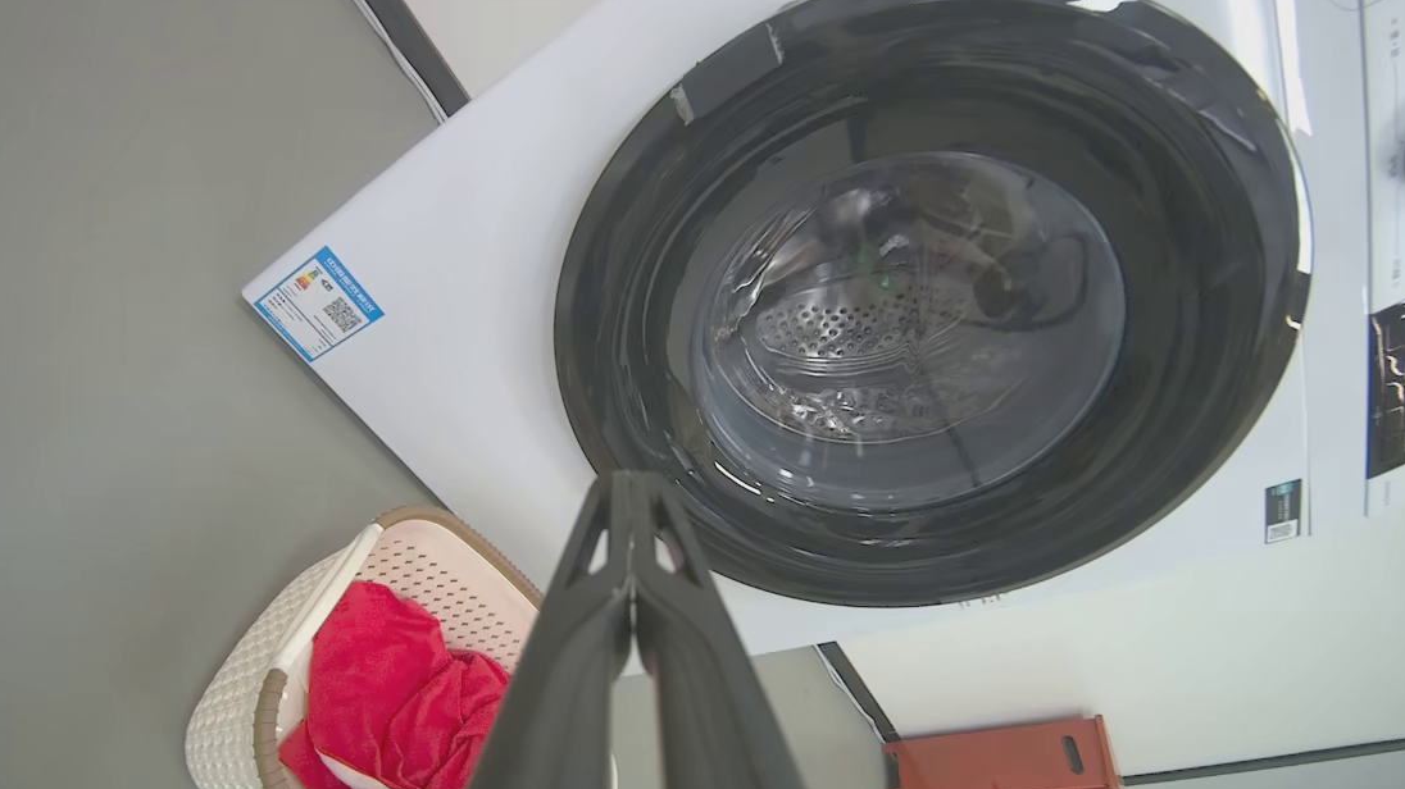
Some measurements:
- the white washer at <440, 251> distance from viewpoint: 50 cm
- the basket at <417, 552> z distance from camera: 53 cm
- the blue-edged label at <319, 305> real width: 7 cm
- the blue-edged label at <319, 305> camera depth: 56 cm
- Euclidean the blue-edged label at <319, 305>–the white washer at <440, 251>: 14 cm
